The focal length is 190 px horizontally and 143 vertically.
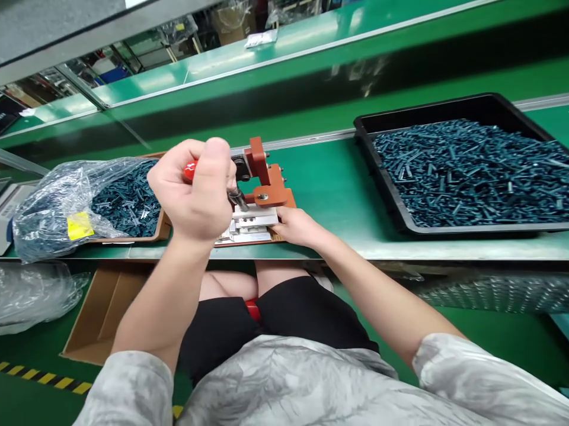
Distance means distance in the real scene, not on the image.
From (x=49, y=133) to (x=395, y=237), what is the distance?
2183mm

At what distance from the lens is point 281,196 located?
304 mm

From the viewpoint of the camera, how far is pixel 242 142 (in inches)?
39.42

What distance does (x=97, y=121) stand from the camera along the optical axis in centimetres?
81.7

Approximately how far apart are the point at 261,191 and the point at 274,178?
0.039m

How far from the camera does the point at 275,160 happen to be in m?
0.543

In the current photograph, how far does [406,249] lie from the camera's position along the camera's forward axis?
40.7 cm

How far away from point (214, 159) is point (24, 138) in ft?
8.283

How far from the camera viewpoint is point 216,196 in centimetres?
11.4

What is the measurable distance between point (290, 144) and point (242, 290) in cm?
61.4

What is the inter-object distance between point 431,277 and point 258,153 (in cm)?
77.8

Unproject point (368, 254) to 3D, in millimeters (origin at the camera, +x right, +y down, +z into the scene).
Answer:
(148, 102, 406)

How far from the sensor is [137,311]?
0.586ft

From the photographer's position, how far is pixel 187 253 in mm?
154

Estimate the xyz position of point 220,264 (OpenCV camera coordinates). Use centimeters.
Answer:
(-51.8, 56.9, 144.1)

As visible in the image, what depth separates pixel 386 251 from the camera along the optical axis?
0.406 metres

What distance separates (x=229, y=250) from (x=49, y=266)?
5.540ft

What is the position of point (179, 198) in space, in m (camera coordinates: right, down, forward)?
(-0.074, -0.014, 0.117)
